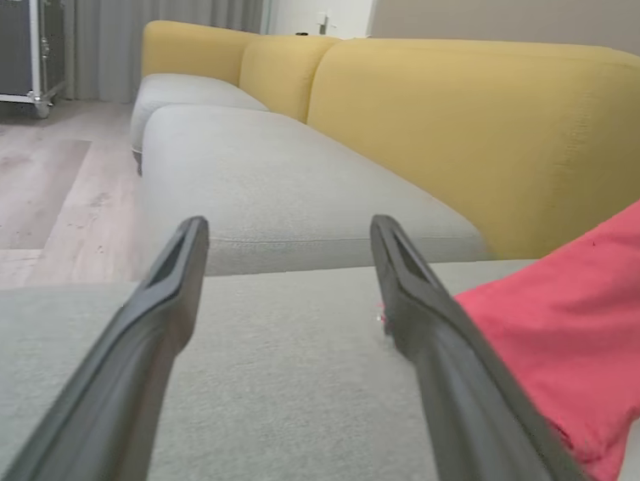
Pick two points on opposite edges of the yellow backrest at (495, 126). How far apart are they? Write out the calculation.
Real size ≈ 42.6 cm
Edges: (490, 248), (499, 42)
Apparent size = √((499 - 490)² + (248 - 42)²) = 206 px
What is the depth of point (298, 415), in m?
0.239
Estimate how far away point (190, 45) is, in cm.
256.6
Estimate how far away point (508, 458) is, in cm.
5.5
